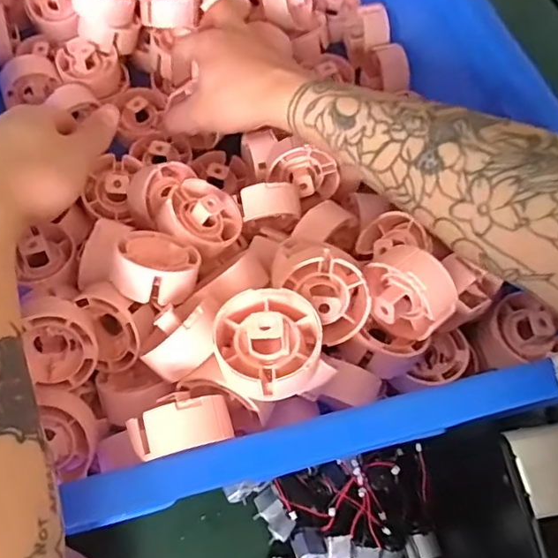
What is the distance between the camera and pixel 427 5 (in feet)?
1.530

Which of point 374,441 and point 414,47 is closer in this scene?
point 374,441

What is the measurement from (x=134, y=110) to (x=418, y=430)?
359 mm

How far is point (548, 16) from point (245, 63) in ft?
1.460

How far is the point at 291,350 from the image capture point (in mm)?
271

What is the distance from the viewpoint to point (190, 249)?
345mm

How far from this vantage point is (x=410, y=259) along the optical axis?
329mm

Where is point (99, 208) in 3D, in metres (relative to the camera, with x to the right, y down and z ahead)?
(-0.139, -0.053, 0.402)

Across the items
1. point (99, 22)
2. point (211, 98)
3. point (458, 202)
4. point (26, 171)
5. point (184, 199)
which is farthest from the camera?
point (99, 22)

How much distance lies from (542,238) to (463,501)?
0.177 m

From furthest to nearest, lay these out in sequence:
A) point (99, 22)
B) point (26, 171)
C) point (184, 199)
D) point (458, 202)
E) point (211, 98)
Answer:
1. point (99, 22)
2. point (211, 98)
3. point (184, 199)
4. point (458, 202)
5. point (26, 171)

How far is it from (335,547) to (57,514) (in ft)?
0.678

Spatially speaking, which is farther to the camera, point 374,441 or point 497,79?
point 497,79

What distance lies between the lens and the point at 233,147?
47.7 centimetres

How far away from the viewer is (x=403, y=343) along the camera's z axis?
1.129ft

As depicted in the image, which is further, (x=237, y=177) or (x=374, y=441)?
(x=237, y=177)

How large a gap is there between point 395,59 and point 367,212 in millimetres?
164

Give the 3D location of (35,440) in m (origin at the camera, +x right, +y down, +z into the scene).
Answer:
(-0.107, 0.071, 0.220)

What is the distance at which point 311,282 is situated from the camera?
316 mm

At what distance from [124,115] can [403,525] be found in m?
0.407

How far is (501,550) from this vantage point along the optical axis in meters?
0.338

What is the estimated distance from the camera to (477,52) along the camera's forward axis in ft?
1.397

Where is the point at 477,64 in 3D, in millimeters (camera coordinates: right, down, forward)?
(142, -156, 428)
